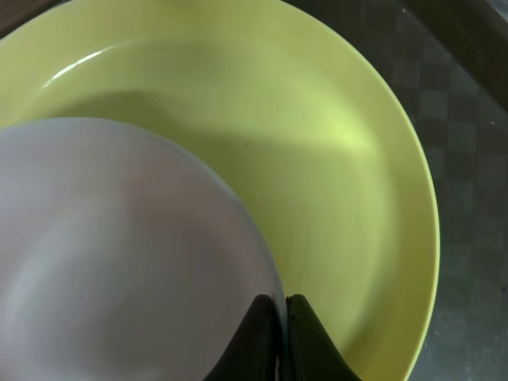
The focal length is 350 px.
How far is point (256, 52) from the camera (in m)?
0.14
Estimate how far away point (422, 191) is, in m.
0.13
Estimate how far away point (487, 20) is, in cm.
14.2
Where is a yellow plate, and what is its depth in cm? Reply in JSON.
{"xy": [227, 73], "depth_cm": 14.4}
